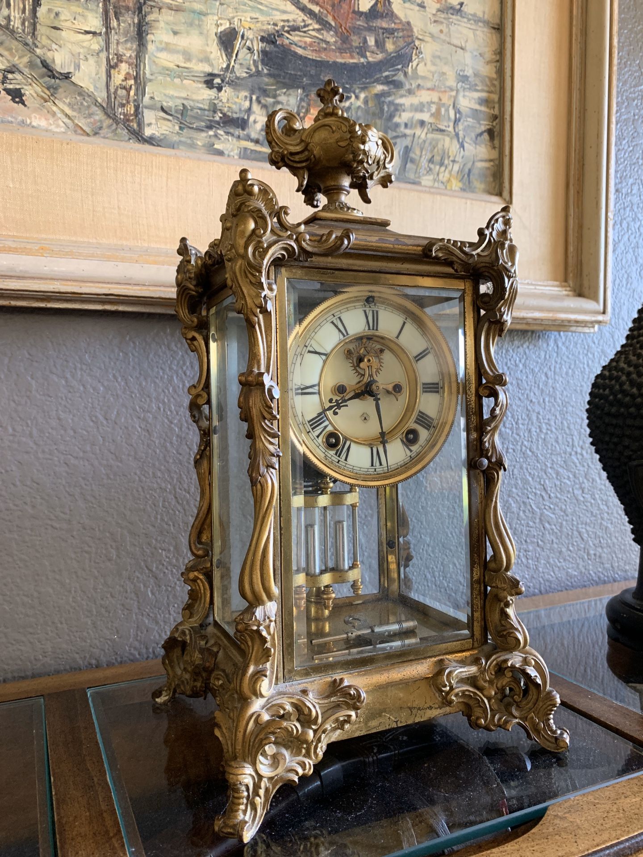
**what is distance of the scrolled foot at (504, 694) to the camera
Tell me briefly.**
Around 21.4 inches.

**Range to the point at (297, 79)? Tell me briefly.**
The point at (297, 79) sits about 28.7 inches away.

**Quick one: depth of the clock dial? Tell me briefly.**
Around 21.4 inches.

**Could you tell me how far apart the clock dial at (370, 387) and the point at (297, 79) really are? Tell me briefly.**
Looks like 12.2 inches.

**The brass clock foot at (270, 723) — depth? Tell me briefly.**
That's 19.3 inches.

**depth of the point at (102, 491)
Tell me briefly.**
It's roughly 26.8 inches from the lens.

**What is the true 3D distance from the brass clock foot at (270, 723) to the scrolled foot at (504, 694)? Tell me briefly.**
Approximately 5.5 inches.

